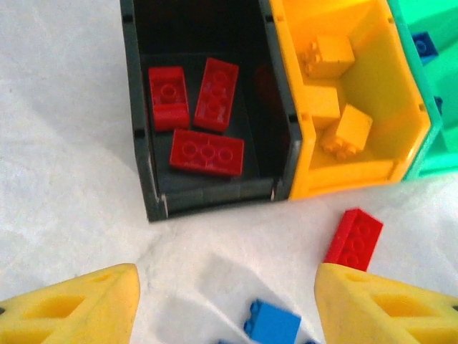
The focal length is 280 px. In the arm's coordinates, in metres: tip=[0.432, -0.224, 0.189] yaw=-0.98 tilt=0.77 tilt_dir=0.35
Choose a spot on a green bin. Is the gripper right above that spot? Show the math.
Green bin: pixel (436, 160)
Going straight down, the gripper lands at: (184, 266)
Offset right in the picture ≈ 0.239 m
Offset up in the picture ≈ 0.095 m
Picture right, in the arm's axes = (cos(yaw), sin(yaw)) = (cos(-0.98), sin(-0.98)) = (0.557, -0.830)
Picture up, in the arm's axes = (-sin(yaw), cos(yaw)) = (0.830, 0.557)
Move = offset right · picture right + offset up · picture up = 0.239 · (0.557, -0.830) + 0.095 · (0.830, 0.557) = (0.212, -0.145) m
Target = tip + move = (0.432, -0.224) + (0.212, -0.145) = (0.644, -0.369) m
Length of the move = √(0.212² + (-0.145)²) = 0.257 m
Lined up (within 0.02 m)? 0.257 ≥ 0.02, so no
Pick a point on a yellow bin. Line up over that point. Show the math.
Yellow bin: pixel (344, 173)
Going straight down, the gripper lands at: (184, 266)
Offset right in the picture ≈ 0.135 m
Offset up in the picture ≈ 0.077 m
Picture right, in the arm's axes = (cos(yaw), sin(yaw)) = (cos(-0.98), sin(-0.98)) = (0.557, -0.830)
Picture up, in the arm's axes = (-sin(yaw), cos(yaw)) = (0.830, 0.557)
Move = offset right · picture right + offset up · picture up = 0.135 · (0.557, -0.830) + 0.077 · (0.830, 0.557) = (0.139, -0.069) m
Target = tip + move = (0.432, -0.224) + (0.139, -0.069) = (0.571, -0.293) m
Length of the move = √(0.139² + (-0.069)²) = 0.155 m
Lined up before the move (within 0.02 m)? 0.155 ≥ 0.02, so no
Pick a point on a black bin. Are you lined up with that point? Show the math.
Black bin: pixel (143, 165)
Going straight down, the gripper lands at: (184, 266)
Offset right in the picture ≈ -0.035 m
Offset up in the picture ≈ 0.066 m
Picture right, in the arm's axes = (cos(yaw), sin(yaw)) = (cos(-0.98), sin(-0.98)) = (0.557, -0.830)
Picture up, in the arm's axes = (-sin(yaw), cos(yaw)) = (0.830, 0.557)
Move = offset right · picture right + offset up · picture up = -0.035 · (0.557, -0.830) + 0.066 · (0.830, 0.557) = (0.035, 0.066) m
Target = tip + move = (0.432, -0.224) + (0.035, 0.066) = (0.467, -0.158) m
Length of the move = √(0.035² + 0.066²) = 0.075 m
Lined up (within 0.02 m)? 0.075 ≥ 0.02, so no
